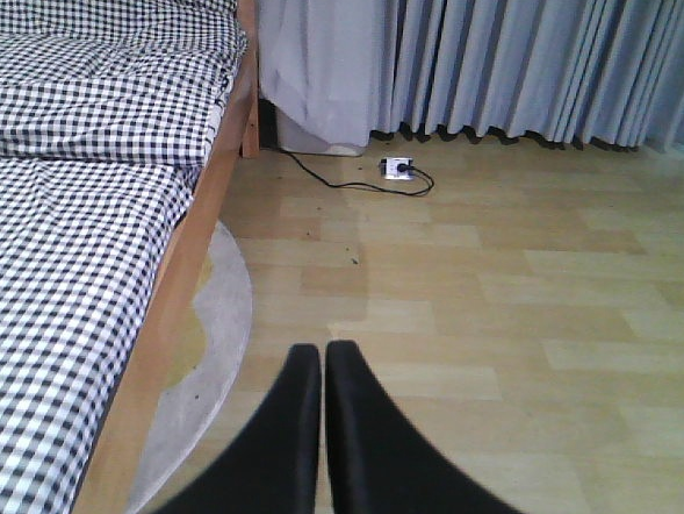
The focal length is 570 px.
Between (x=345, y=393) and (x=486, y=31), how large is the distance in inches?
90.32

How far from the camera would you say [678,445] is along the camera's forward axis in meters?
1.25

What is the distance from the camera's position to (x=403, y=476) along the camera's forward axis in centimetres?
7.3

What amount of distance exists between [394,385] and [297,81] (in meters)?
1.18

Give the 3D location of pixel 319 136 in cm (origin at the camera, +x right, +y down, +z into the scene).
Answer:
(-8.2, -44.9, 213.7)

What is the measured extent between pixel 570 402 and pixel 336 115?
1.27 metres

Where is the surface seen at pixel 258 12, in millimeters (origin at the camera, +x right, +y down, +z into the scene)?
(-283, -829, 1926)

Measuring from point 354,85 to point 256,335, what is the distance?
106.7cm

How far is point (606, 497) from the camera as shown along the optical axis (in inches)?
45.17

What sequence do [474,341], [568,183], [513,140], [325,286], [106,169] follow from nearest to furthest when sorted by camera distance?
1. [106,169]
2. [474,341]
3. [325,286]
4. [568,183]
5. [513,140]

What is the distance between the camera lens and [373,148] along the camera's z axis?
231.0 cm

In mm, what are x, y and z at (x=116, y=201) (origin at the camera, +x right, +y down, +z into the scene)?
(-377, -92, 953)

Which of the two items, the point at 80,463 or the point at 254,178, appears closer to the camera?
the point at 80,463

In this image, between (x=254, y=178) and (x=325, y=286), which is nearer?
(x=325, y=286)

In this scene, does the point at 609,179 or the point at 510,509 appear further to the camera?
the point at 609,179

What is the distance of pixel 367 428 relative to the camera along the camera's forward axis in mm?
85

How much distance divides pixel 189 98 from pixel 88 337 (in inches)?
23.90

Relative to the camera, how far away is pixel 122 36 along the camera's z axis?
5.165 ft

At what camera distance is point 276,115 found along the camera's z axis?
2.13 m

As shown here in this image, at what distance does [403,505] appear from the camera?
66 mm

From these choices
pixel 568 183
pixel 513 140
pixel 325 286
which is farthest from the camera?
pixel 513 140

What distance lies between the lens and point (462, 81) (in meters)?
2.23

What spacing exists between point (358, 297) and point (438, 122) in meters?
1.06
